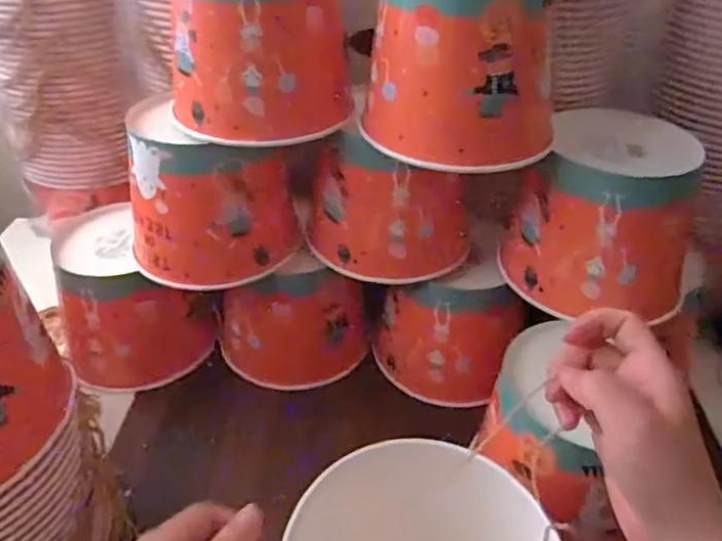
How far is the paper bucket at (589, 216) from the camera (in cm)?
55.3
